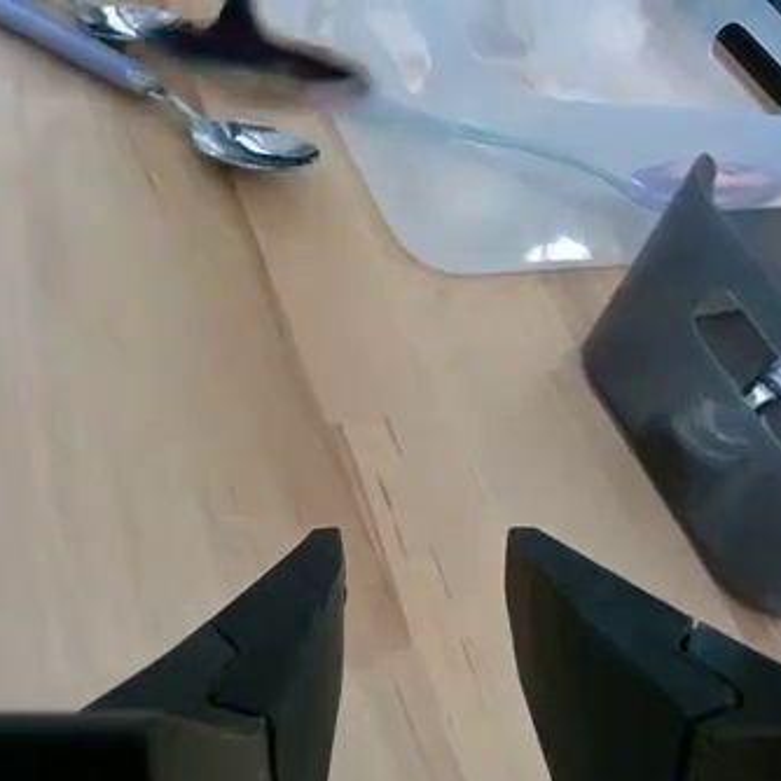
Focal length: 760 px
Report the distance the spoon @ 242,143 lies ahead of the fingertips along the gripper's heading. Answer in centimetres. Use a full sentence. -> Measured along the approach axis, the fingertips are short of the spoon @ 242,143 by 20.6 cm.
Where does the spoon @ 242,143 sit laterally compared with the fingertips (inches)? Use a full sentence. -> Centering the tool tip on the spoon @ 242,143 calls for a sideways translation of 2.2 in left.
